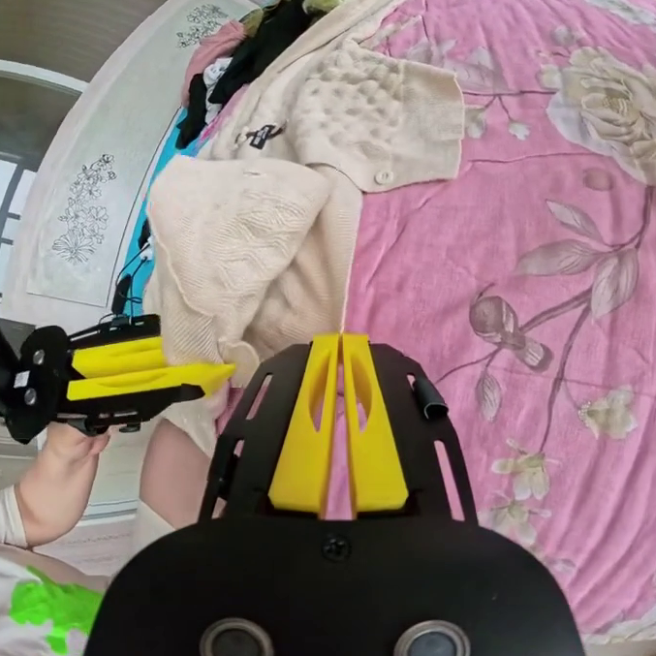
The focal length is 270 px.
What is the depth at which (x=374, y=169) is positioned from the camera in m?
0.238

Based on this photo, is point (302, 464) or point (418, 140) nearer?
point (302, 464)

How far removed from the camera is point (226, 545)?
4.2cm

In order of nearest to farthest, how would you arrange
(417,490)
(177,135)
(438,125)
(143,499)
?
(417,490)
(438,125)
(143,499)
(177,135)

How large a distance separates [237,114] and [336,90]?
307 mm

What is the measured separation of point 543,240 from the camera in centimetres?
14.3

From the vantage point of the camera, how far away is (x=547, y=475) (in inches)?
4.69

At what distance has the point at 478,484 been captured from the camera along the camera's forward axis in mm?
146

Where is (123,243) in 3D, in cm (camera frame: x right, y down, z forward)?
(-81.5, -33.8, 86.8)

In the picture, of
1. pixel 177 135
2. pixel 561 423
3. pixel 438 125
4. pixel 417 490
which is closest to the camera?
pixel 417 490

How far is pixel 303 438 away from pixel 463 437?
13.7 cm

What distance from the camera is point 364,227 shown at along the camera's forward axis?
23.6 cm

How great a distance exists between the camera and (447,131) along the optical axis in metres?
0.204

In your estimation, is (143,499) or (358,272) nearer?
(358,272)

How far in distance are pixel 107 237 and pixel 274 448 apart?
119.3 cm

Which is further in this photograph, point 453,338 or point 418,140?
point 418,140

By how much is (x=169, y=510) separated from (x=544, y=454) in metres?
0.525

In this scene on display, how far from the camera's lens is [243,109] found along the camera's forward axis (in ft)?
1.457

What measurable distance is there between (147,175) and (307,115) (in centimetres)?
101.7

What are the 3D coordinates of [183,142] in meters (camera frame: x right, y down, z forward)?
(-0.550, -0.701, 0.801)

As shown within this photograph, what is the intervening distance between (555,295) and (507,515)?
0.147 meters

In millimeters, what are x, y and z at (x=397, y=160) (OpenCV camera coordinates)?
(67, -163, 229)

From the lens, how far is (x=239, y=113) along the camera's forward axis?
45.2 cm
